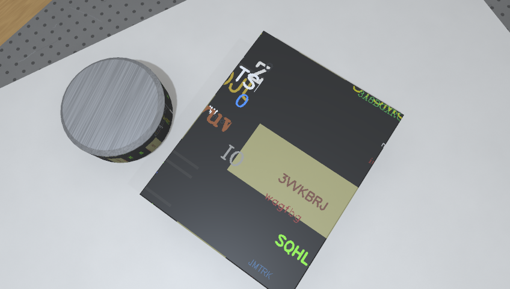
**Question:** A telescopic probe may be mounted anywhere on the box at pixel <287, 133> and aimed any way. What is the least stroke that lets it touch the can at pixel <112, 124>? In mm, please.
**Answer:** approx. 31mm

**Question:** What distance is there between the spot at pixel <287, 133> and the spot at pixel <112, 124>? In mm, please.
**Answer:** approx. 139mm

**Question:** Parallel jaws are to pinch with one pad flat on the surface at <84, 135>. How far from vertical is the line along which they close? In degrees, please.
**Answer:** approx. 0 degrees

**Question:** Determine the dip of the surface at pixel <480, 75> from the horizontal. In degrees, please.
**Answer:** approx. 0 degrees

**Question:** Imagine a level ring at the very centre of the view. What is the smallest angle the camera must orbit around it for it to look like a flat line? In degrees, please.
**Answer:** approx. 76 degrees

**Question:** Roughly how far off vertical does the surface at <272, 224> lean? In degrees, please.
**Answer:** approx. 90 degrees

